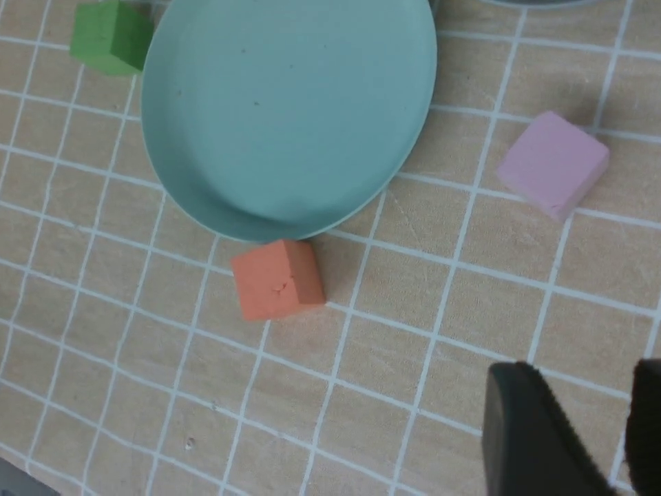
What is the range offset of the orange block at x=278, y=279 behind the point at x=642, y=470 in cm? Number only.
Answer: 21.8
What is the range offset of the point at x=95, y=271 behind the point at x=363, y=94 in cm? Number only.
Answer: 6.5
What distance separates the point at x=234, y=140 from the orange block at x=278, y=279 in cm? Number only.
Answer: 10.6
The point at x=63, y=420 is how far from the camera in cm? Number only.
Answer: 41.6
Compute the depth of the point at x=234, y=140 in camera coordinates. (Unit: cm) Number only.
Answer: 38.5
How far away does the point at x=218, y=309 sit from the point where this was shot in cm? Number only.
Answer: 37.9
